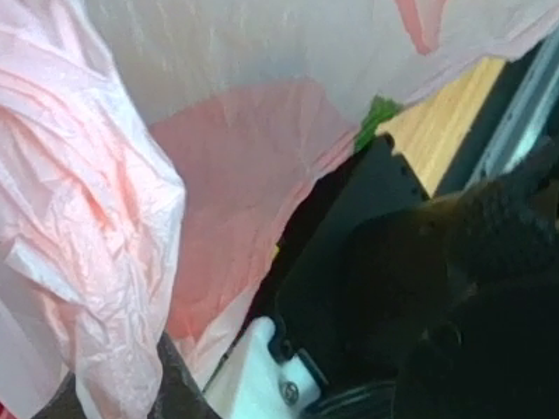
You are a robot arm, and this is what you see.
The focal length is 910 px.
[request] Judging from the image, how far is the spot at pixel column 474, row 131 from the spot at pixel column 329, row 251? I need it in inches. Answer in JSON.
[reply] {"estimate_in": 12.7}
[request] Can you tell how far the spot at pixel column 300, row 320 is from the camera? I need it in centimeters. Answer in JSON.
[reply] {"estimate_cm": 22.1}
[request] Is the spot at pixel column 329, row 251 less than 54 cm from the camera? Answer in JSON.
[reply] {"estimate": true}
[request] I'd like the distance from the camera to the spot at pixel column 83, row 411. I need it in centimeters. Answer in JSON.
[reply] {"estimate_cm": 10.4}
